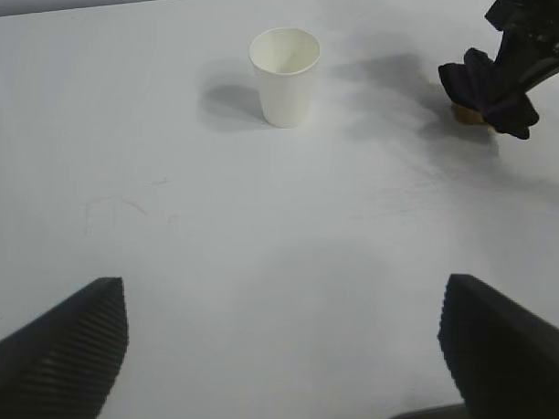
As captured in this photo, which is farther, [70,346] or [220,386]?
[220,386]

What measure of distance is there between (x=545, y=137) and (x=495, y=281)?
0.630 ft

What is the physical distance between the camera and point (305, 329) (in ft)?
1.221

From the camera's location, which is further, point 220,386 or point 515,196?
point 515,196

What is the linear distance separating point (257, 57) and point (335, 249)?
21.1 cm

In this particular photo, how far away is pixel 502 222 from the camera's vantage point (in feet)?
1.399

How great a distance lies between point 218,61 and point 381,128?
0.220 meters

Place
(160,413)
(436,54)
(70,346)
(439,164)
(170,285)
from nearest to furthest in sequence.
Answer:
(70,346)
(160,413)
(170,285)
(439,164)
(436,54)

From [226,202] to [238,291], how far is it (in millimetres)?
95

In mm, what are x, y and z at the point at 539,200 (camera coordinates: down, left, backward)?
(-9, -244, -440)

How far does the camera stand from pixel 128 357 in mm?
365

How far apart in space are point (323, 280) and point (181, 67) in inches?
13.06

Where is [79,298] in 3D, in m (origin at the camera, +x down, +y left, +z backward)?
(0.019, 0.044, -0.105)

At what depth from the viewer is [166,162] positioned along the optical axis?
481 millimetres

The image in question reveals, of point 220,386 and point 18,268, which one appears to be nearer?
point 220,386

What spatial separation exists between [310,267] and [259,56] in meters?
0.225

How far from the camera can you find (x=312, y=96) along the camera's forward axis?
0.538 metres

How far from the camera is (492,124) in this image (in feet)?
1.513

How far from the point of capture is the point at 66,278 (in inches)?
15.99

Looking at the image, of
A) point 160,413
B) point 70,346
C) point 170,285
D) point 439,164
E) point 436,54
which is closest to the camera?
point 70,346

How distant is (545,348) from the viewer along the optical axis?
0.274 feet

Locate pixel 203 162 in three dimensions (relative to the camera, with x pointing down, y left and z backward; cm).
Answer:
(-4.8, 7.8, -48.1)

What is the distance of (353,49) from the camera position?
585mm
